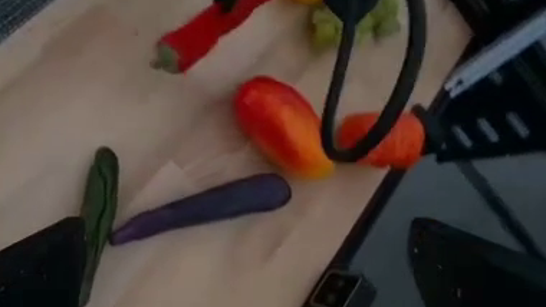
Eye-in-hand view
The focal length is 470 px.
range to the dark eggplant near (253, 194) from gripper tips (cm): 30.6
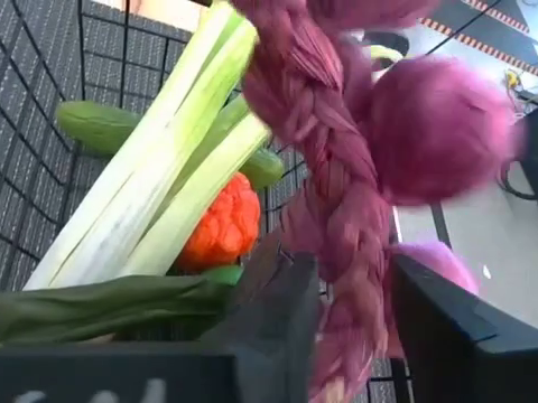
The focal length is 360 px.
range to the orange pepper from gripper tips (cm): 14.8
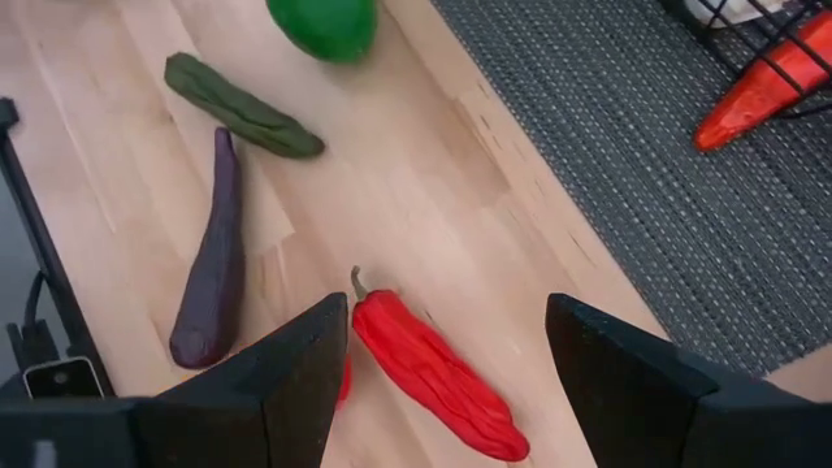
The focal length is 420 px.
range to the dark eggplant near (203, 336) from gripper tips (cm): 22.1
